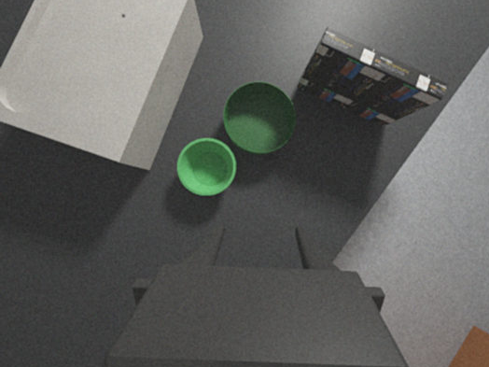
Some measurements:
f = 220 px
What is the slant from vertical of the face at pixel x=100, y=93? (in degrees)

90 degrees.

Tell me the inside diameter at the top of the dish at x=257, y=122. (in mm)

93 mm.

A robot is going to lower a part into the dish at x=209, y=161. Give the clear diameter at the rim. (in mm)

66 mm.

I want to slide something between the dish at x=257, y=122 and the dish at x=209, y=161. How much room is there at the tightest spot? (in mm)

10 mm.

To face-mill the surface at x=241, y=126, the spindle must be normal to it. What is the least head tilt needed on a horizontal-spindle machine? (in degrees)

90 degrees.

